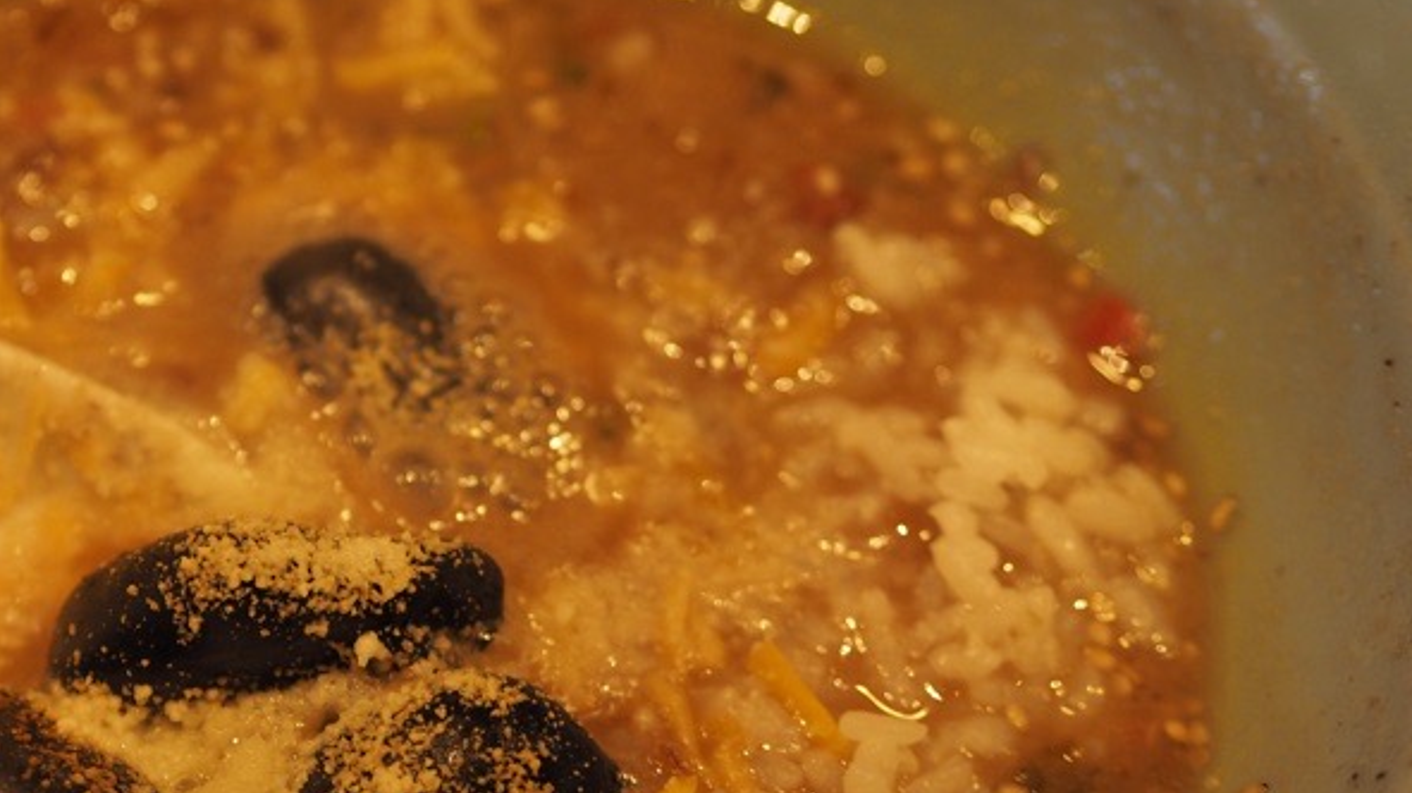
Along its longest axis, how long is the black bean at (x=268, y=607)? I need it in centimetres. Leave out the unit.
2.3
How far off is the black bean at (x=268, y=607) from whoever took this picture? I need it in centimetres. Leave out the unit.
14.3
